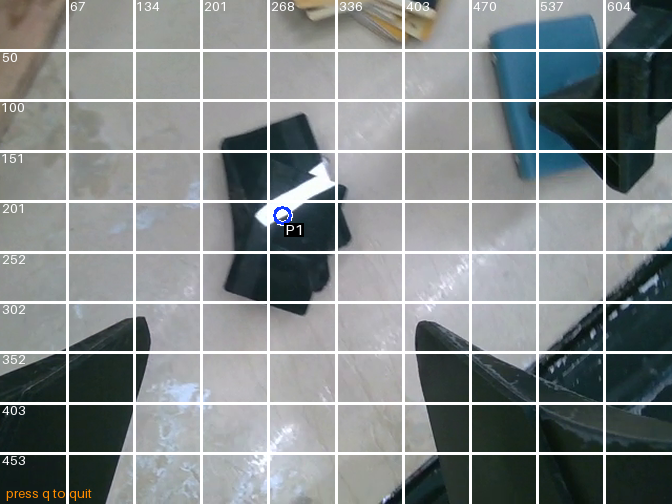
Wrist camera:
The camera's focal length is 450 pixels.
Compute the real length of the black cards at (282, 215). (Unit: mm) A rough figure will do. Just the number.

118

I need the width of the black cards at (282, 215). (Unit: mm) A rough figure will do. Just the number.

68

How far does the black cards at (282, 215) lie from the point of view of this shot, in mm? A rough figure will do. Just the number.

278

